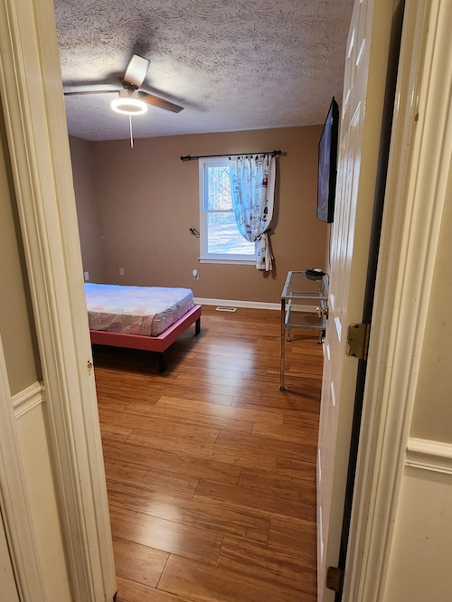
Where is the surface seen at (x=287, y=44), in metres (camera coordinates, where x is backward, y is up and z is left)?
(-1.95, 1.65, -0.39)

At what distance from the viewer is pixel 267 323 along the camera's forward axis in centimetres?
413

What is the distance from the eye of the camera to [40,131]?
76 centimetres

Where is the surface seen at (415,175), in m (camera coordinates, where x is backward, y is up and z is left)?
(-0.58, 0.24, -0.35)

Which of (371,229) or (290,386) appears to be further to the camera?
(290,386)

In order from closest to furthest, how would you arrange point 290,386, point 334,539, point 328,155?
point 334,539
point 328,155
point 290,386

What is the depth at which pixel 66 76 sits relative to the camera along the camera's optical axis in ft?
7.89

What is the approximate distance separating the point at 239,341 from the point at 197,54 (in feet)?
8.70

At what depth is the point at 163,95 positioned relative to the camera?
2820 millimetres

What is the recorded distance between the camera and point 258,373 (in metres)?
2.89

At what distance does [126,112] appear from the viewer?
2.48 metres

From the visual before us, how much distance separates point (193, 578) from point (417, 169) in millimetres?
1645

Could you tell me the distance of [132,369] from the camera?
2971 mm

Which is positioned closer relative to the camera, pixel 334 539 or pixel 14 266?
pixel 14 266

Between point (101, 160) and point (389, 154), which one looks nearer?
point (389, 154)

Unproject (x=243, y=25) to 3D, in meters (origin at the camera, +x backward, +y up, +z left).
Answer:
(-1.73, 1.59, -0.10)

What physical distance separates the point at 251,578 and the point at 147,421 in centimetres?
117

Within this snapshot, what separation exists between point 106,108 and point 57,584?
371 cm

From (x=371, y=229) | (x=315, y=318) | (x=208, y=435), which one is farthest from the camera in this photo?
(x=315, y=318)

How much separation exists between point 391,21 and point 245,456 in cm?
203

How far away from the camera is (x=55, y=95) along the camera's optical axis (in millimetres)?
798

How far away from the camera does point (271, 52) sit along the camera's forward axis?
6.72 feet

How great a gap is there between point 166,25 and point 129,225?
3.46m
